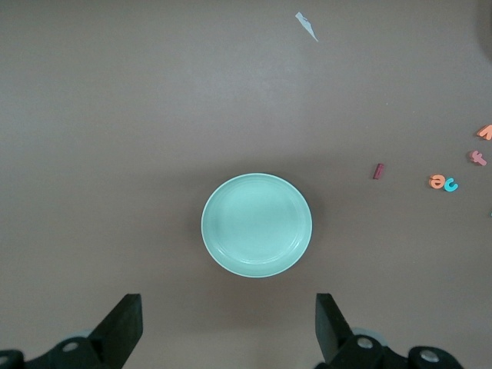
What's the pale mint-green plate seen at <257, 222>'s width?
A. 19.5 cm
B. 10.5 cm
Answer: A
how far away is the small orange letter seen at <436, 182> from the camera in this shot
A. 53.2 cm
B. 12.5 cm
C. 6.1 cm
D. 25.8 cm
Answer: A
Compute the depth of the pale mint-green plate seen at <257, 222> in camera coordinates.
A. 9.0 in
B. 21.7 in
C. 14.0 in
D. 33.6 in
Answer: B
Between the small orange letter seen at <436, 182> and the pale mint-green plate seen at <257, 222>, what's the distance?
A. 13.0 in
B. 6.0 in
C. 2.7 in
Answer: A
